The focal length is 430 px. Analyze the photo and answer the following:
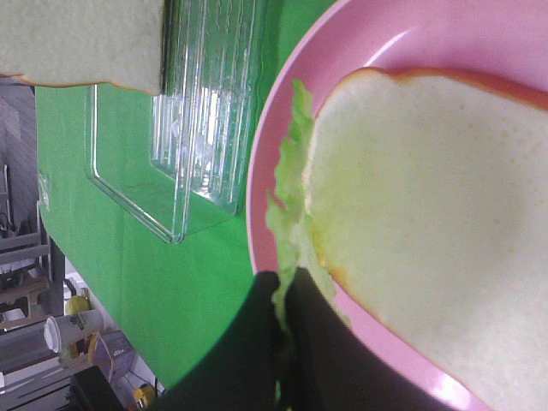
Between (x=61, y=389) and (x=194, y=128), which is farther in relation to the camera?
(x=61, y=389)

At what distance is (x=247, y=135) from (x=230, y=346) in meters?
0.190

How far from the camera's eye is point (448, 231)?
0.146 m

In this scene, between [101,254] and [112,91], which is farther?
[101,254]

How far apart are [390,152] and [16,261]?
3.409 metres

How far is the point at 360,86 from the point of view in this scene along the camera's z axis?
167 millimetres

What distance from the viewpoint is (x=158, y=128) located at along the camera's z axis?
1.100ft

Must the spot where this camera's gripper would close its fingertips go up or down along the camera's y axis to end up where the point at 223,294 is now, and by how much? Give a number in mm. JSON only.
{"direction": "down", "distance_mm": 43}

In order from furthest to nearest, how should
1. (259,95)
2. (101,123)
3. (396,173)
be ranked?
(101,123)
(259,95)
(396,173)

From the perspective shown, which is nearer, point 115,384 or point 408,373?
point 408,373

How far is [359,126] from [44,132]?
0.510 m

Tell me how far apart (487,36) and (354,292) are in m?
0.110

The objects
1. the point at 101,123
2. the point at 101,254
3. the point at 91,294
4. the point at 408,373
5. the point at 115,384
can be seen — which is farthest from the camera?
the point at 91,294

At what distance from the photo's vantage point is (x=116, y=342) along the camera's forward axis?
988 millimetres

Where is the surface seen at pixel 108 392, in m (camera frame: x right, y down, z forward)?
(-0.176, 0.216, 0.460)

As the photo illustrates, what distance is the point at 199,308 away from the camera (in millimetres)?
332

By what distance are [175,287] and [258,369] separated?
300 millimetres

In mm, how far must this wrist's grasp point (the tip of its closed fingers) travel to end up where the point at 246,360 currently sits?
45

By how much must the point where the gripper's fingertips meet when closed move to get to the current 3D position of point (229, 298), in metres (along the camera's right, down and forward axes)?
(-0.031, 0.045, 0.179)

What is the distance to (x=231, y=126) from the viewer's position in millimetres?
268

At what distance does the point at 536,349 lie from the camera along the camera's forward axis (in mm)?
129

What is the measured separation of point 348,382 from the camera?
67 mm

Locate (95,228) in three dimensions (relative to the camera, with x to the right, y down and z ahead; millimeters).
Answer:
(-196, 43, 475)

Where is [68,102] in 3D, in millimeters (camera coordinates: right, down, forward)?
(-227, -97, 479)

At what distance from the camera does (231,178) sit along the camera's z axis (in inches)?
10.84

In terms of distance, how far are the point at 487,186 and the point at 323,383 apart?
9.5 cm

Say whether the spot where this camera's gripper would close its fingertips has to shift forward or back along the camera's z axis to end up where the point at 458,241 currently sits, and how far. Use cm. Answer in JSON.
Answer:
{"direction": "forward", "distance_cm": 2.3}
